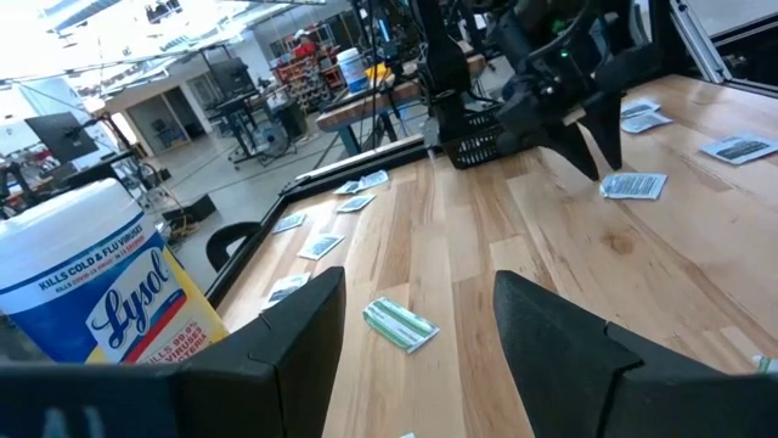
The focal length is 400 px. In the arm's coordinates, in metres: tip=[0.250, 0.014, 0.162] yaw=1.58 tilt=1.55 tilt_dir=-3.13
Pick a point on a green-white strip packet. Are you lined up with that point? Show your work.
Green-white strip packet: pixel (399, 323)
Going straight down, the gripper lands: below the image
Offset right in the image ≈ -0.063 m
Offset up in the image ≈ 0.213 m
Image right, in the arm's axes = (cos(yaw), sin(yaw)) = (cos(1.58), sin(1.58)) = (-0.009, 1.000)
Image up, in the arm's axes = (-sin(yaw), cos(yaw)) = (-1.000, -0.009)
Move = offset right * image right + offset up * image up = -0.063 * (-0.009, 1.000) + 0.213 * (-1.000, -0.009) = (-0.212, -0.065) m
Target = tip + move = (0.250, 0.014) + (-0.212, -0.065) = (0.038, -0.051) m
Distance to move = sqrt((-0.212)^2 + (-0.065)^2) = 0.222 m
Lined up (within 0.02 m)? 0.222 >= 0.02, so no
